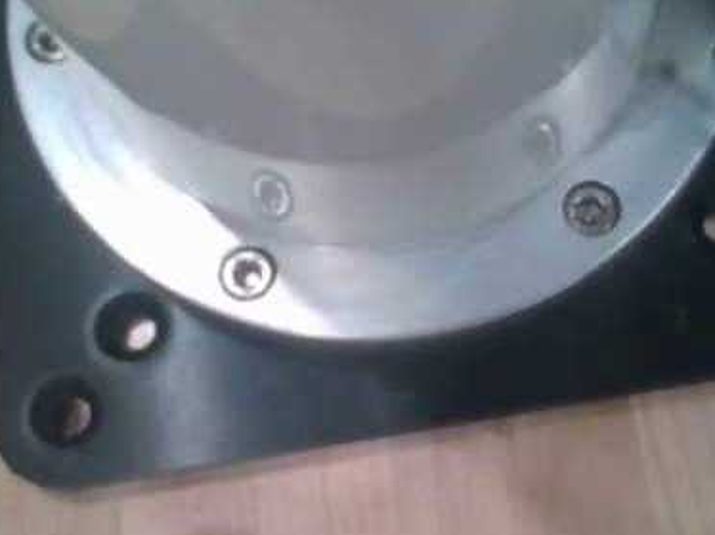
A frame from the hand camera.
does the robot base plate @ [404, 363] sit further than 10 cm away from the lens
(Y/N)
Y

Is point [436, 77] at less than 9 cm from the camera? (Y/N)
N

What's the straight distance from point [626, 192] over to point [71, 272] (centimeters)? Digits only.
9.2

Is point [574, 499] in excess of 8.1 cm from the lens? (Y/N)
Y

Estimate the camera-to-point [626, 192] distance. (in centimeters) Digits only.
17.8

